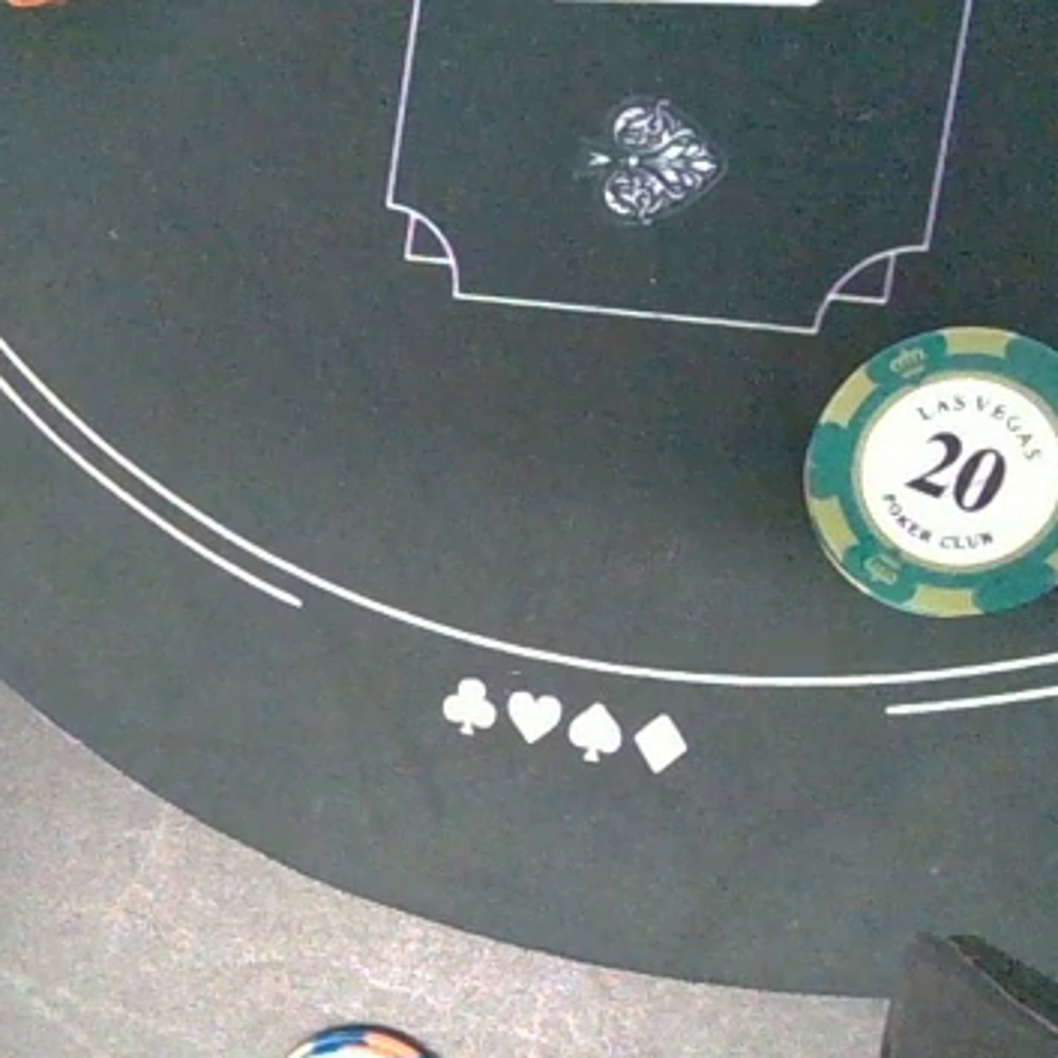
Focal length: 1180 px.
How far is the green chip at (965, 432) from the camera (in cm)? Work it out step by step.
True size ≈ 3.9 cm
Endpoints: (965, 328), (965, 612)
Size in the image = 612 − 328 = 284 px
Depth = focal length × true size ÷ size in the image = 1180 × 3.9 ÷ 284 = 16.2 cm
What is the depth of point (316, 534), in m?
0.209
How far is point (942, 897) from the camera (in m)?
0.181
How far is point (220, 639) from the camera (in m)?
0.216
